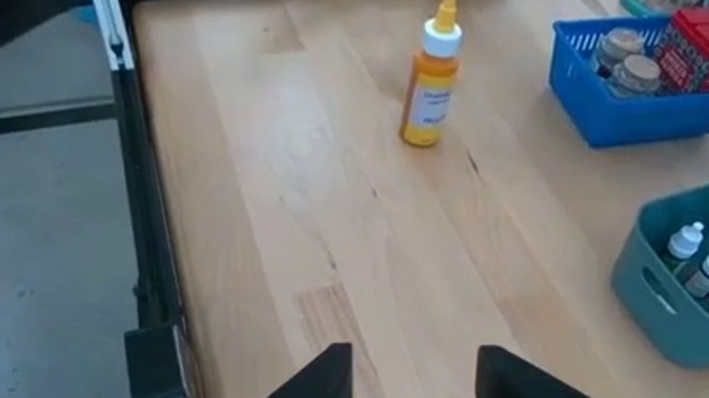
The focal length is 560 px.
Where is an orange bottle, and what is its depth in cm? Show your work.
Location: (433, 62)
Opposite edges: (412, 64), (456, 73)
Span in pixels = √((456 - 412)² + (73 - 64)²) = 45 px
Actual span ≈ 3.2 cm
Depth = focal length · actual span / span in pixels = 560 · 3.2 / 45 = 39.8 cm
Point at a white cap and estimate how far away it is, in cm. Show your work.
Location: (685, 241)
Opposite edges: (672, 255), (703, 225)
Span in pixels = √((703 - 672)² + (255 - 225)²) = 43 px
Actual span ≈ 2.7 cm
Depth = focal length · actual span / span in pixels = 560 · 2.7 / 43 = 35.2 cm
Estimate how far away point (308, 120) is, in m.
0.462
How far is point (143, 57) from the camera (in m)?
0.493
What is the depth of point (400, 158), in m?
0.447
